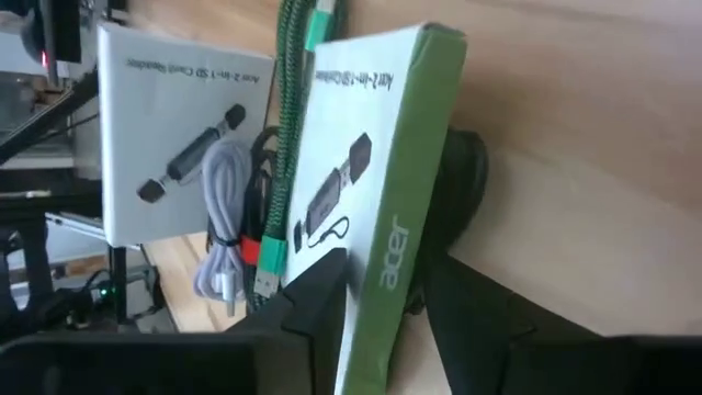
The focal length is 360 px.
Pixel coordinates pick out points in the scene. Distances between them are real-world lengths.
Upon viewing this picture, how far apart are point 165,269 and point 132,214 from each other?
0.287 m

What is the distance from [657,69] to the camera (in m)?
0.084

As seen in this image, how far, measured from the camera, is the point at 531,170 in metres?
0.108

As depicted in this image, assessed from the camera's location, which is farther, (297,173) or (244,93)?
(244,93)

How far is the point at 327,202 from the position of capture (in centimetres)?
12.8

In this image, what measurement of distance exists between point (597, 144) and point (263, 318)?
0.312 feet

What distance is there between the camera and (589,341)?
0.141ft

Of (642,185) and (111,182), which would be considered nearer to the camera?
(642,185)

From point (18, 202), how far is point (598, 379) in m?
0.726

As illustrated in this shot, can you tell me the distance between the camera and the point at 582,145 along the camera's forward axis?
0.320 ft

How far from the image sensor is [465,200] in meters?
0.118

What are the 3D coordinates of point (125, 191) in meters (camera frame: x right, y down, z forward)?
(-0.129, -0.005, 0.200)

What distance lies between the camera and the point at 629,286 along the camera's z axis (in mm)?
93

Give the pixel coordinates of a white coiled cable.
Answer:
(224,219)

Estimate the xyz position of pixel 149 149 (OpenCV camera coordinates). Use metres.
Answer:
(-0.113, -0.029, 0.197)

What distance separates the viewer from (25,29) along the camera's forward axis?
0.821m

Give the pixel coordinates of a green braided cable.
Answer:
(292, 110)

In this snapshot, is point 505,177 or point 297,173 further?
point 297,173

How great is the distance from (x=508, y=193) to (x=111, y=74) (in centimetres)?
17.9
